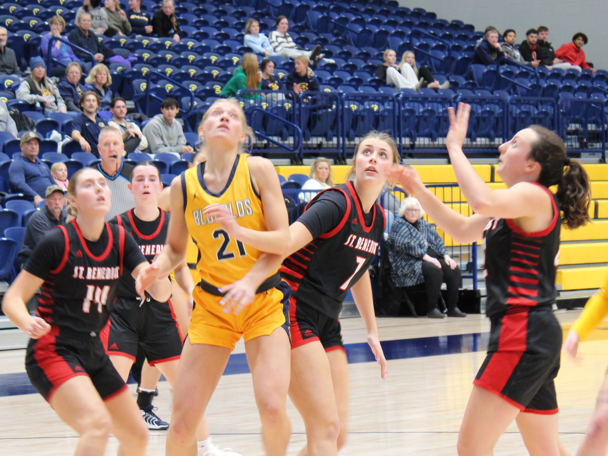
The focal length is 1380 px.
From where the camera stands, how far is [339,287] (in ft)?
17.1

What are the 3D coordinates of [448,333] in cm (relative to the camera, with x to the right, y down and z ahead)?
(135, 99, 1291)

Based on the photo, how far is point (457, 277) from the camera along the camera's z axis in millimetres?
14442

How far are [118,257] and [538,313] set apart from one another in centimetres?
174

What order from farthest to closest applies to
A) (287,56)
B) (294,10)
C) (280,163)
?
(294,10) → (287,56) → (280,163)

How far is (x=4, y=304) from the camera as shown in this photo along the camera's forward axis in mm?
5363

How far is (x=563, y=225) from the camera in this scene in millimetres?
5355

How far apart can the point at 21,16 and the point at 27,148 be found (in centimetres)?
597

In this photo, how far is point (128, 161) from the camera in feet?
44.3

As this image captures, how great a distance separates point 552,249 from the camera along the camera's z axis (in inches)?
187

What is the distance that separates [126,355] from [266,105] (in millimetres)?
9993

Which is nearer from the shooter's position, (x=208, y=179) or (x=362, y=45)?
(x=208, y=179)

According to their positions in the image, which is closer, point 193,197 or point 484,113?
point 193,197

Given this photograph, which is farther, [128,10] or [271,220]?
[128,10]

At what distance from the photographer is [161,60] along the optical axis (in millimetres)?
18774

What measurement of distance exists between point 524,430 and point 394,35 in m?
18.6

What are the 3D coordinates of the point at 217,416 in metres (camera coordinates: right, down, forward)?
(-0.54, 1.17, 8.63)

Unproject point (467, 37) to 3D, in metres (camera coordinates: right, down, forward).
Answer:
(2.85, -3.33, 23.87)

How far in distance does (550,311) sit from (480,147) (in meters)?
14.1

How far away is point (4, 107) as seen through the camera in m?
14.5

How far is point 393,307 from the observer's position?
14453mm

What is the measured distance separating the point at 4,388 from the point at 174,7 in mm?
12694

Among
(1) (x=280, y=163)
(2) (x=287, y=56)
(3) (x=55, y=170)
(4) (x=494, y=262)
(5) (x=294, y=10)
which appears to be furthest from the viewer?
(5) (x=294, y=10)
